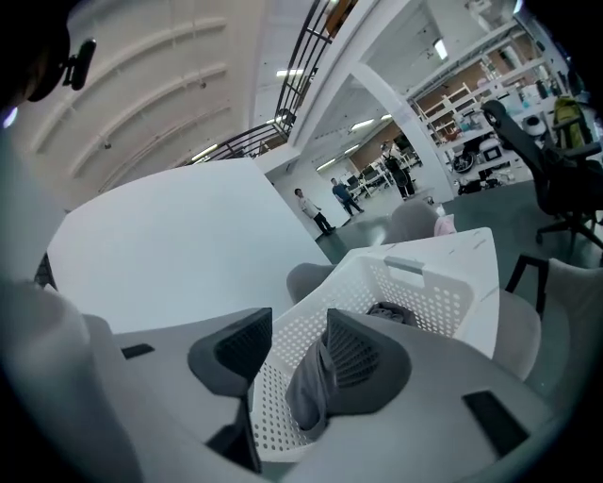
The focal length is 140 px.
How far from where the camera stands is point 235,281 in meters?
1.141

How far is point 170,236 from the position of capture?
1003 mm

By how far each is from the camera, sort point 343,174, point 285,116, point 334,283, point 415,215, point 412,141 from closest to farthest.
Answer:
point 334,283 < point 415,215 < point 412,141 < point 285,116 < point 343,174

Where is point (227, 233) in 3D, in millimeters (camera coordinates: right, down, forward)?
(-678, -58, 1237)

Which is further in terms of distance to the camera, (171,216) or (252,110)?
(252,110)

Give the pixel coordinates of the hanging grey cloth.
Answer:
(308,389)

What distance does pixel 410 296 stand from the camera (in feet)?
0.690

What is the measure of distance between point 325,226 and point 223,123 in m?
5.016

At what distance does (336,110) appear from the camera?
2.551 meters

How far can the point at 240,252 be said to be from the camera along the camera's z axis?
124.1cm

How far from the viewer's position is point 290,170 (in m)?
4.316

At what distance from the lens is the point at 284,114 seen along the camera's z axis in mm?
3144

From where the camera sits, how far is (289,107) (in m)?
2.813

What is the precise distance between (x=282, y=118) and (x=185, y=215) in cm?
388.3

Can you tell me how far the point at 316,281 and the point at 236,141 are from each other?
159.23 inches

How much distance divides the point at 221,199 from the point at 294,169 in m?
3.566

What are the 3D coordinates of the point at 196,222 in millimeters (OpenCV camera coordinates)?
(-960, -162, 1139)

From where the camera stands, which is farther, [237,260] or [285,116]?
[285,116]
